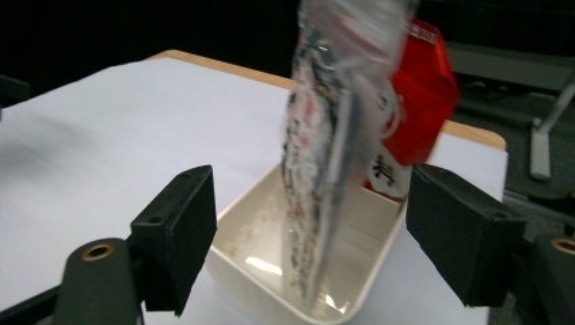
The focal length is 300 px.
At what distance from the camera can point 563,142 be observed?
149.8 cm

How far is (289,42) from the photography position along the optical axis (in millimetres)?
1680

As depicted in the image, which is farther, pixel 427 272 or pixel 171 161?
pixel 171 161

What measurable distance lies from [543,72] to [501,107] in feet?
1.047

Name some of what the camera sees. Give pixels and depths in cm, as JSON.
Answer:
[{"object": "cream bin", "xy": [271, 270], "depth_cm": 28.1}, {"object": "red packet", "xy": [418, 102], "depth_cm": 19.7}]

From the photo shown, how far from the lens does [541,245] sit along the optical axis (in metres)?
0.061

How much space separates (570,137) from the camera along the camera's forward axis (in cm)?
152.8

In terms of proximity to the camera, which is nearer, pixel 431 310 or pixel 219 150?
pixel 431 310

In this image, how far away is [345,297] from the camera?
0.846ft

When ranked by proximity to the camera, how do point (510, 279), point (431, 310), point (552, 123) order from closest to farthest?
1. point (510, 279)
2. point (431, 310)
3. point (552, 123)

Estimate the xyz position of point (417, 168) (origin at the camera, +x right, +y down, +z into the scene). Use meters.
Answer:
(0.041, 0.002, 0.094)

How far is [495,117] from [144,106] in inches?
73.87

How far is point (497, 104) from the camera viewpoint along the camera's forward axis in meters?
1.793

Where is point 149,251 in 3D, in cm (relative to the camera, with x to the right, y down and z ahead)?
(-3.0, 2.0, 6.5)

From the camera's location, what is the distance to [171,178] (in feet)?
1.263

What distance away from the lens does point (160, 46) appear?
1288 millimetres

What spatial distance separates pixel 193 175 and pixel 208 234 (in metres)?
0.019

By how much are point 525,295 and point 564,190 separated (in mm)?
1653
